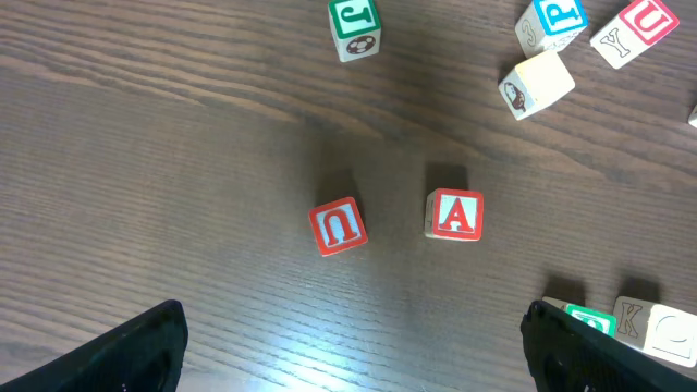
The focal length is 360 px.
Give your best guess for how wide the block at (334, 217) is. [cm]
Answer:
3.0 centimetres.
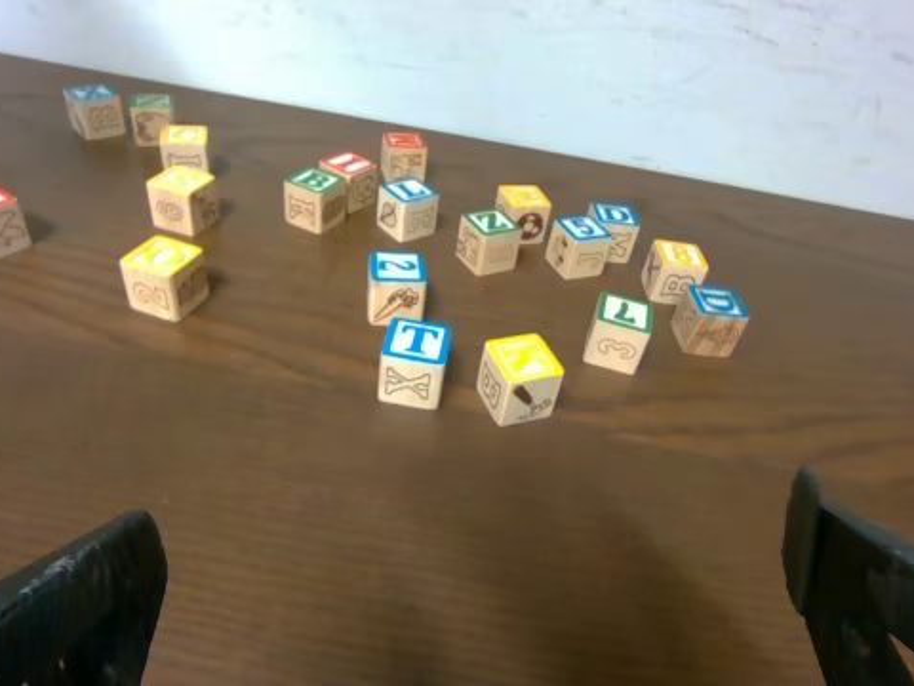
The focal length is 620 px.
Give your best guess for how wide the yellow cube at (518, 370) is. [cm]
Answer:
4.1 centimetres.
